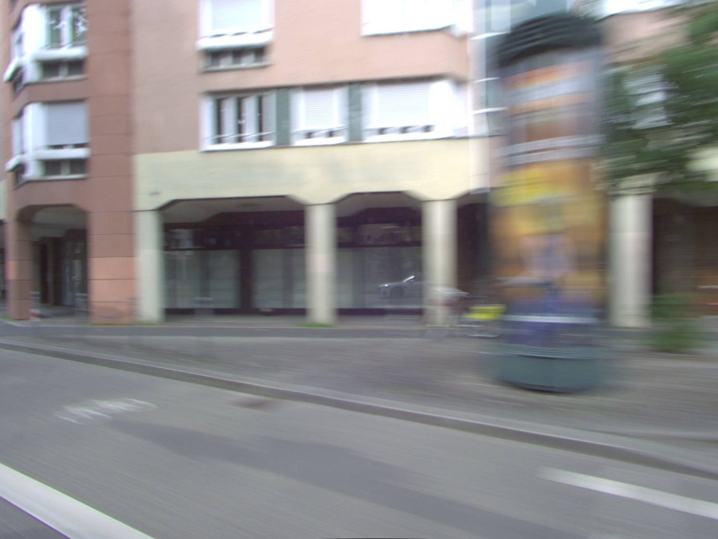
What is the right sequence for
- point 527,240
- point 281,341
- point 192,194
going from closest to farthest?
point 527,240, point 281,341, point 192,194

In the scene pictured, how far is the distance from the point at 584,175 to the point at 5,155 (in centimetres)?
1931

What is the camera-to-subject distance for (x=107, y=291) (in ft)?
41.9

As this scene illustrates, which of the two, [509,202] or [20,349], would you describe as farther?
[20,349]

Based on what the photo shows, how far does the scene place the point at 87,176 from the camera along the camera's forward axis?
1287cm

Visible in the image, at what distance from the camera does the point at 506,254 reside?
5649 millimetres

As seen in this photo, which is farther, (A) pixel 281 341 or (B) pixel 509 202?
(A) pixel 281 341

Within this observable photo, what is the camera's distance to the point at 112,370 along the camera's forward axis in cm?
762

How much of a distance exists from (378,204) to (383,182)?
6.48ft

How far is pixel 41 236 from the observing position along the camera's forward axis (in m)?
22.8

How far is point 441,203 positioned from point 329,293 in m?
3.71

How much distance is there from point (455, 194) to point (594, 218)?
6.06 metres

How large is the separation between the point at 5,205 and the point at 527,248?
1861 centimetres

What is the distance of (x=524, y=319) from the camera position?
5386 millimetres

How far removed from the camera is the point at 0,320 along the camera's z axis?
45.7 feet

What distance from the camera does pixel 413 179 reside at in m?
11.4

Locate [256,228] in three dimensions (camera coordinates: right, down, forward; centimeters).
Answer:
(-344, -132, 1496)

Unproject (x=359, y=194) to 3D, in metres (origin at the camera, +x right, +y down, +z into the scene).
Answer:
(0.02, -1.93, 11.79)

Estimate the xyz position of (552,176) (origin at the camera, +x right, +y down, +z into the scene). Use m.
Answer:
(2.33, -1.08, 5.27)

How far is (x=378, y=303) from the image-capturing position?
14339 mm

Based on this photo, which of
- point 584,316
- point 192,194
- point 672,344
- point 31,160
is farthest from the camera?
point 31,160

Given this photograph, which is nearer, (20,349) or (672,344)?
(672,344)

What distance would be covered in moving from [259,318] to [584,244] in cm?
1012
